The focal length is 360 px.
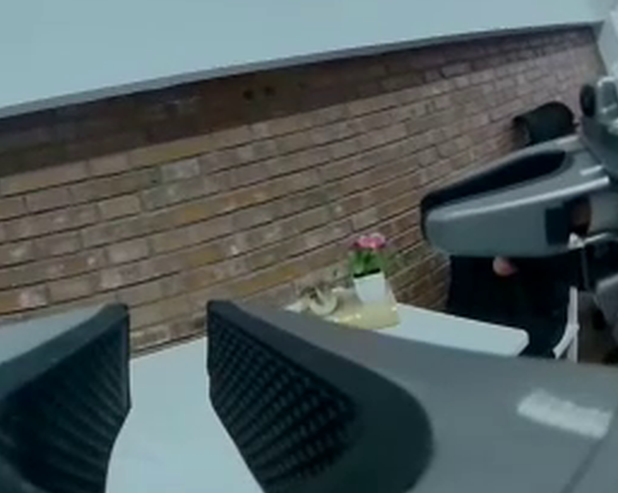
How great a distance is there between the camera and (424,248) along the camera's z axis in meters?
1.40

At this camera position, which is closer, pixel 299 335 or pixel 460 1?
pixel 299 335

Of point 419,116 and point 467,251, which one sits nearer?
point 467,251

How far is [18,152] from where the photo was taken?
2.238 feet

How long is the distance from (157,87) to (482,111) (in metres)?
1.41

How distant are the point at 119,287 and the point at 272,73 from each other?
2.535ft

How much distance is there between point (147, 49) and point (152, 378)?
0.78 metres

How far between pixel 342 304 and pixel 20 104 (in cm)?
86.0

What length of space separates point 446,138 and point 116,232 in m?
1.25

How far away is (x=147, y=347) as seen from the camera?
0.91 m

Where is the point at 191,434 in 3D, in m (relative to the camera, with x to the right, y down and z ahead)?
(-0.174, 0.328, 0.607)

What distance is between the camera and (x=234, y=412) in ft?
0.33

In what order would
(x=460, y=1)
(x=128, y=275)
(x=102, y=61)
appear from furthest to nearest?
(x=460, y=1), (x=128, y=275), (x=102, y=61)

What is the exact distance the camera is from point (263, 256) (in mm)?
1063

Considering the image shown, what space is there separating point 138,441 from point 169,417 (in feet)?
0.26

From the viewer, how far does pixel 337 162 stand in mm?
1182

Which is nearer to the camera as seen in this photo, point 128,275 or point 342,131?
point 128,275

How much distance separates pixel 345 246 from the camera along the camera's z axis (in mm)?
1207

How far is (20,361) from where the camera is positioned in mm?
63

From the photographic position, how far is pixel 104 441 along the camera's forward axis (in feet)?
0.31

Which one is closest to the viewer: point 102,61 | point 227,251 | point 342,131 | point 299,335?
point 299,335

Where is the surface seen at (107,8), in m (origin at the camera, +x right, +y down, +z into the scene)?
(-0.448, -0.559, 0.639)

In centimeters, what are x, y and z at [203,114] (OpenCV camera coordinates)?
(-27.8, -36.1, 93.7)
